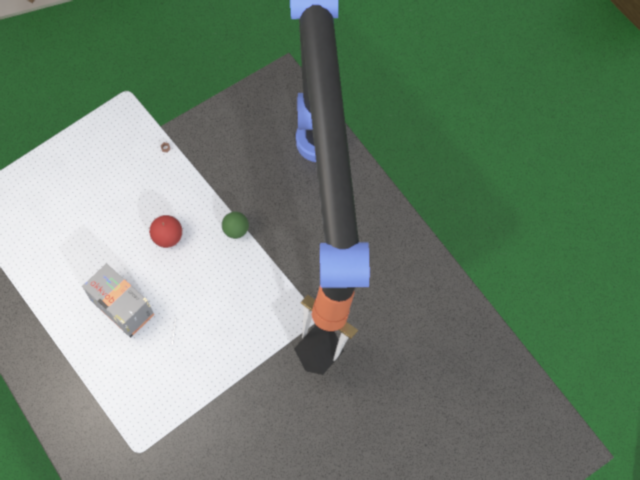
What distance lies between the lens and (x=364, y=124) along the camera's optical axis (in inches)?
127.72

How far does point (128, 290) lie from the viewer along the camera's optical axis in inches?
79.81

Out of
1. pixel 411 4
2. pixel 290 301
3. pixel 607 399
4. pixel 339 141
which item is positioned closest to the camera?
pixel 339 141

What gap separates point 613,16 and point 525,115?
0.488m

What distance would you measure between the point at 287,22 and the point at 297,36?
0.065 meters

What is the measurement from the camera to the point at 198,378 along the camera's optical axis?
80.18 inches

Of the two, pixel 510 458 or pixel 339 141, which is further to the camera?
pixel 510 458

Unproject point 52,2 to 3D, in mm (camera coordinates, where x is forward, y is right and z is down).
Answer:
(3438, -885, -786)

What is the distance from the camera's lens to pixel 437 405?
2.008 meters

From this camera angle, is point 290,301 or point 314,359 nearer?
point 314,359

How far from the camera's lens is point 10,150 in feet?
10.586

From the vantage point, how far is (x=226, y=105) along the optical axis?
90.22 inches

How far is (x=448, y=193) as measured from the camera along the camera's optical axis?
3141 mm

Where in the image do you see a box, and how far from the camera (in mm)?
[118,300], 2019 mm

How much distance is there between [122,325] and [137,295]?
0.212 ft

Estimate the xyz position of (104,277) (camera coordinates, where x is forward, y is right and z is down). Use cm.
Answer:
(203.9, -42.3, 7.4)

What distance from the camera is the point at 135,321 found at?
2.037m

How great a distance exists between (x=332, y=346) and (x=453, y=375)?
0.828 ft
